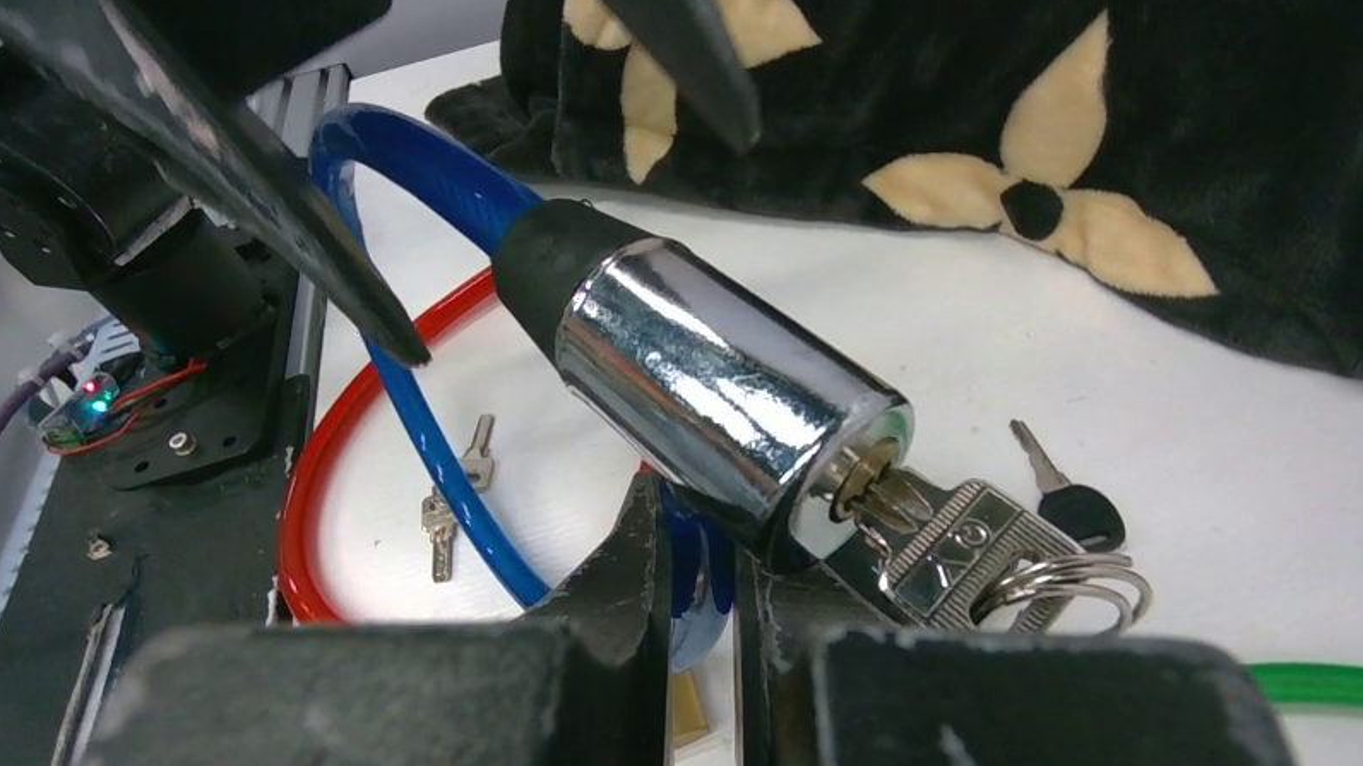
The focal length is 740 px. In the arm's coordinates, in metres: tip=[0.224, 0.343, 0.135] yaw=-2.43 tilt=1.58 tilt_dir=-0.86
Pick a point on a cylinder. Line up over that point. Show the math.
Cylinder: at (754, 413)
Spot straight below the gripper: (709, 486)
Offset right in the image ≈ 0.012 m
Offset up in the image ≈ -0.030 m, ignoring height (the point only appears above the landing spot because of the viewpoint)
Image right, in the arm's axes = (cos(yaw), sin(yaw)) = (cos(-2.43), sin(-2.43)) = (-0.757, -0.653)
Image up, in the arm's axes = (-sin(yaw), cos(yaw)) = (0.653, -0.757)
Move = offset right · image right + offset up · image up = 0.012 · (-0.757, -0.653) + (-0.030) · (0.653, -0.757) = (-0.029, 0.015) m
Goal = tip + move = (0.224, 0.343) + (-0.029, 0.015) = (0.195, 0.358) m
Length of the move = √((-0.029)² + 0.015²) = 0.033 m
Lined up before the move (within 0.02 m)? 0.033 ≥ 0.02, so no
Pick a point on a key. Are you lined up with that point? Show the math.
Key: at (1076, 508)
Spot straight below the gripper: (709, 486)
Offset right in the image ≈ 0.120 m
Offset up in the image ≈ 0.059 m, ignoring height (the point only appears below the landing spot because of the viewpoint)
Image right, in the arm's axes = (cos(yaw), sin(yaw)) = (cos(-2.43), sin(-2.43)) = (-0.757, -0.653)
Image up, in the arm's axes = (-sin(yaw), cos(yaw)) = (0.653, -0.757)
Move = offset right · image right + offset up · image up = 0.120 · (-0.757, -0.653) + 0.059 · (0.653, -0.757) = (-0.052, -0.123) m
Goal = tip + move = (0.224, 0.343) + (-0.052, -0.123) = (0.172, 0.220) m
Length of the move = √((-0.052)² + (-0.123)²) = 0.134 m
Lined up (within 0.02 m)? 0.134 ≥ 0.02, so no
